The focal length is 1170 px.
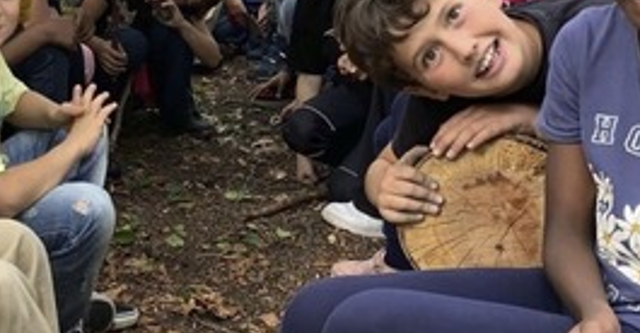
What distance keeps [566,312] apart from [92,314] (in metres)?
1.91

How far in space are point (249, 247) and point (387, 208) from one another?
6.22ft

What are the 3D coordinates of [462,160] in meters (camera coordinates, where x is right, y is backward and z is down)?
(0.35, -2.97, -0.02)

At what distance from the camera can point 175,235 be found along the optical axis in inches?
194

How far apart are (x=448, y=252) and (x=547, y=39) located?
59cm

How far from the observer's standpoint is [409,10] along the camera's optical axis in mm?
2707

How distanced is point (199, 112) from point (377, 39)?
3.88 meters

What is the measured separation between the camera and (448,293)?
2.55m

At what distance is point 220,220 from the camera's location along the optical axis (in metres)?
5.09

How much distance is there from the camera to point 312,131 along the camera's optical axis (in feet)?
16.7

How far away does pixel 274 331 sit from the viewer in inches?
165

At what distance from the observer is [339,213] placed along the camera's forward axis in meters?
4.99

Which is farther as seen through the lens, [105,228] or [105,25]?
[105,25]

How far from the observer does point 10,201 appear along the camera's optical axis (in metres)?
3.21

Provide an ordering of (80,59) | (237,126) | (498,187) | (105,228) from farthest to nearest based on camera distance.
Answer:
(237,126) > (80,59) > (105,228) > (498,187)

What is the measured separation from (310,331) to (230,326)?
1722 millimetres

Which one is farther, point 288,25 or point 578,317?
point 288,25

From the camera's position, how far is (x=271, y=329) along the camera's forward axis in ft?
13.7

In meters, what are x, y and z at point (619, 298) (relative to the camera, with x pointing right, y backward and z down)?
(0.58, -2.34, 0.25)

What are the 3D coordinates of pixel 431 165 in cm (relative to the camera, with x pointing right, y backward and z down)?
(28, -301, 0)

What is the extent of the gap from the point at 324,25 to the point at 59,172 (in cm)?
233

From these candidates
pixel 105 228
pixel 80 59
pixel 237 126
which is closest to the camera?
pixel 105 228
